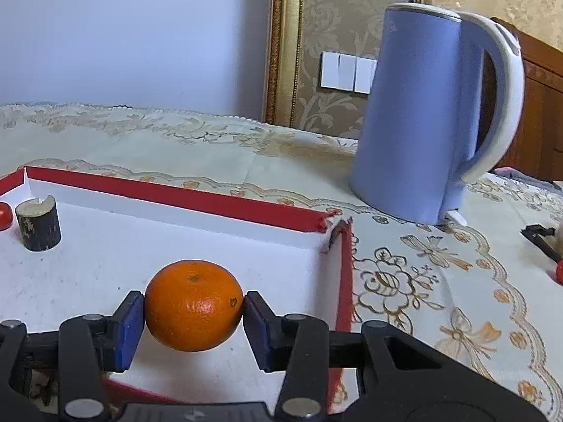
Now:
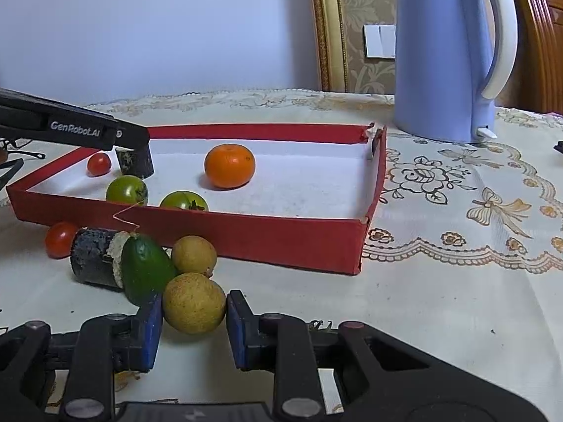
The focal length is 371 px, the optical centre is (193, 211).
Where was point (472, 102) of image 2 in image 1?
[447, 183]
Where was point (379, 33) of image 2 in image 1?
[338, 62]
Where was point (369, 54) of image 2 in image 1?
[323, 83]
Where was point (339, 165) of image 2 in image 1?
[289, 258]
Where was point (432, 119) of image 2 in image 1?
[397, 194]
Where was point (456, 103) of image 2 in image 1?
[429, 181]
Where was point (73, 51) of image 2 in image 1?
[6, 40]
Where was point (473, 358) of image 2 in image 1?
out of view
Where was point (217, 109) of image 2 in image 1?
[147, 138]
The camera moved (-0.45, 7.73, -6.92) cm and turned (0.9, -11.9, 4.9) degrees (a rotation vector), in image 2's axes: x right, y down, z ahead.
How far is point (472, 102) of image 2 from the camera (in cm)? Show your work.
Match in image 1: (447, 183)
Lens distortion: too large to triangulate
Depth ~ 33.0 cm
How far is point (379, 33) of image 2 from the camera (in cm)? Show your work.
Match in image 1: (338, 62)
Lens distortion: too large to triangulate
Depth ~ 78.7 cm
